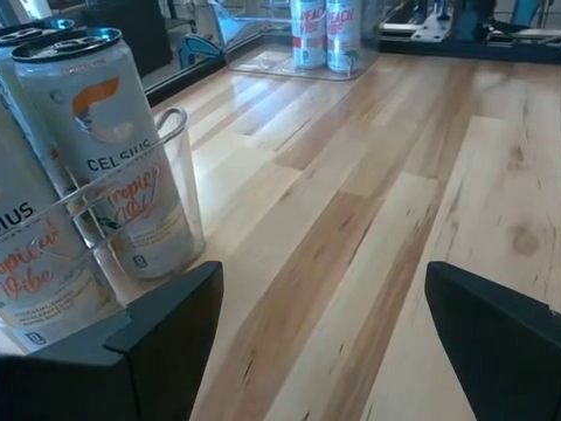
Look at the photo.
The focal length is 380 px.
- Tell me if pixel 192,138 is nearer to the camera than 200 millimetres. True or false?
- false
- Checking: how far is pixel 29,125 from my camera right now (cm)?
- Its depth is about 20.6 centimetres.
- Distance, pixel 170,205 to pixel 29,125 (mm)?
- Best guess: 87 millimetres.
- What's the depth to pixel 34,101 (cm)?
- Close to 19.7 centimetres.
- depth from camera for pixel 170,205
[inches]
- I'd say 9.9 inches.
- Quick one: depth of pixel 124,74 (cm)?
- Around 20.1 centimetres.
